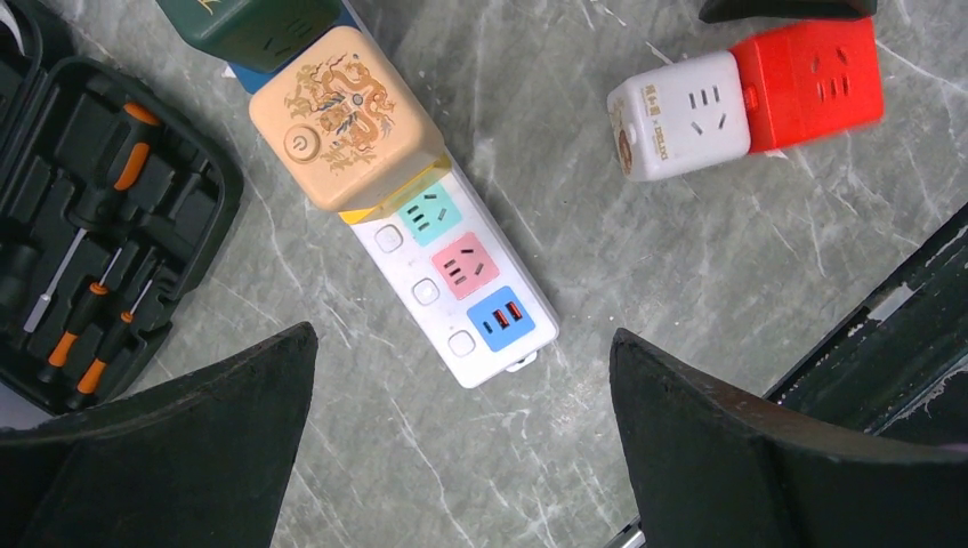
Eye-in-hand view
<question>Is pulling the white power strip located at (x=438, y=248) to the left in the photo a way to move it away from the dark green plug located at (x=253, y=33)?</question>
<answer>No.</answer>
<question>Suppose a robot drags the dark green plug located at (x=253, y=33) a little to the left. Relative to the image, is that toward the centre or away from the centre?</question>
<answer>Away from the centre.</answer>
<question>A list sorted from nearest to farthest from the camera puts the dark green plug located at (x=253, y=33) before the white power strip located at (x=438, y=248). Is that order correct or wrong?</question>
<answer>Correct.</answer>
